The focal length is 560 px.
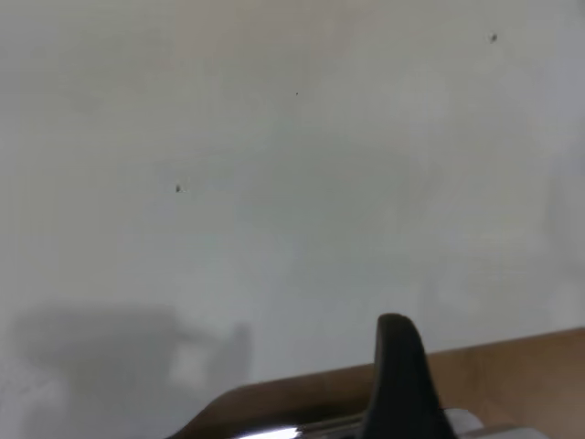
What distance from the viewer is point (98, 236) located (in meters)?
0.35

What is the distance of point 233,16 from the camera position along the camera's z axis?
40.2 cm

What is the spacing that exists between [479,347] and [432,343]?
4.3 cm

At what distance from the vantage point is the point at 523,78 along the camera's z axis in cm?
47.0

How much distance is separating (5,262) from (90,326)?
0.06 m

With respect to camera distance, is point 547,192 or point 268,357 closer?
point 268,357

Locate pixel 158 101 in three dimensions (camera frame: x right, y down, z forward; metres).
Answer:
(-0.094, -0.083, 0.376)

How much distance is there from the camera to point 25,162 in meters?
0.34

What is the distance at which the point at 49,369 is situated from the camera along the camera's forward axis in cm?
33.2

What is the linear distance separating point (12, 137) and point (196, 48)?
0.435ft

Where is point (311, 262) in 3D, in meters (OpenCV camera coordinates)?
(0.009, 0.025, 0.390)

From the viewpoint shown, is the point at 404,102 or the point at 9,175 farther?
the point at 404,102

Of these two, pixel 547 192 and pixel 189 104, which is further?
pixel 547 192

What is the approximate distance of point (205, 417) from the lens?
357mm

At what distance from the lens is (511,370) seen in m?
0.43

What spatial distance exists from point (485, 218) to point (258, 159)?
7.30 inches

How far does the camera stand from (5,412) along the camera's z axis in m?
0.32

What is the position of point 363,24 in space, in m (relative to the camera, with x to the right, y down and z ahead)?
(0.050, -0.155, 0.432)

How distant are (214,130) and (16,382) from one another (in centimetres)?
19.7

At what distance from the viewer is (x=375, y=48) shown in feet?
1.42

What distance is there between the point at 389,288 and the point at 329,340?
5.9 cm
